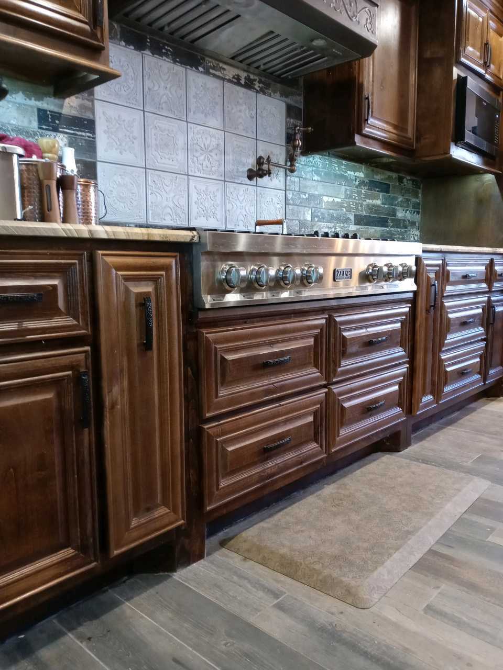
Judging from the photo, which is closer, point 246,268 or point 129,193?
point 246,268

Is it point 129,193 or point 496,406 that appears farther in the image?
point 496,406

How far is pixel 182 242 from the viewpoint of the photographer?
1.19 m

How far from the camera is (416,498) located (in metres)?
1.69

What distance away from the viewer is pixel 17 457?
953 mm

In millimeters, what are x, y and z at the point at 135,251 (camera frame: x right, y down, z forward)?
(-252, -182, 1092)

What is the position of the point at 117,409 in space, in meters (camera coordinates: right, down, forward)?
(-0.29, 0.16, 1.09)

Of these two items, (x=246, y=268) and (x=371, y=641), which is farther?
(x=246, y=268)

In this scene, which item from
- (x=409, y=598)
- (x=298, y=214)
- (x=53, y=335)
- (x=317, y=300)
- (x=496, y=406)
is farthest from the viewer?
(x=496, y=406)

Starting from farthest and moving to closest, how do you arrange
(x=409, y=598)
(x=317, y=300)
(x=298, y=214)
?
(x=298, y=214) → (x=317, y=300) → (x=409, y=598)

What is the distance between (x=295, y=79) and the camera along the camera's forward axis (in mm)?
2283

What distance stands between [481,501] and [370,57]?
1.92 meters

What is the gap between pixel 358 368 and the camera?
5.87ft

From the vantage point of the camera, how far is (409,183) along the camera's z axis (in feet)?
10.4

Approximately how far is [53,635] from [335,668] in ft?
1.96

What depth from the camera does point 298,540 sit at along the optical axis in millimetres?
1430

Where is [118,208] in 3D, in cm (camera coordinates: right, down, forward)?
(-45, -42, 168)

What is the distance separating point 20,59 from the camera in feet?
4.17

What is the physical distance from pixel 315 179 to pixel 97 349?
1702 millimetres

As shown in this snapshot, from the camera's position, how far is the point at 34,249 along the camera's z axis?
932 millimetres

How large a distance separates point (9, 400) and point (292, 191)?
171 centimetres

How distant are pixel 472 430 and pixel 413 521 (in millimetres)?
1095

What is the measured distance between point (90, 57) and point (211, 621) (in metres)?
1.40
